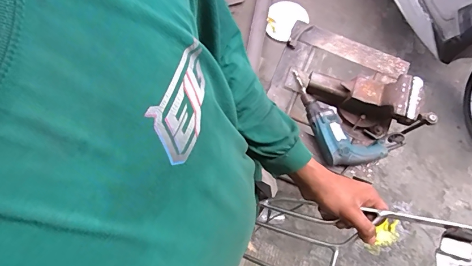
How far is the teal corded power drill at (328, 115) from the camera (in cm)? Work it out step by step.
Edge pixels: (293, 74), (388, 154)
Real size: about 37.4 cm
Size in pixels = sqrt((388 - 293)^2 + (154 - 74)^2) = 124 px
Focal length: about 360 px
Distance from the camera = focal length * real size / size in pixels = 360 * 37.4 / 124 = 108.6 cm
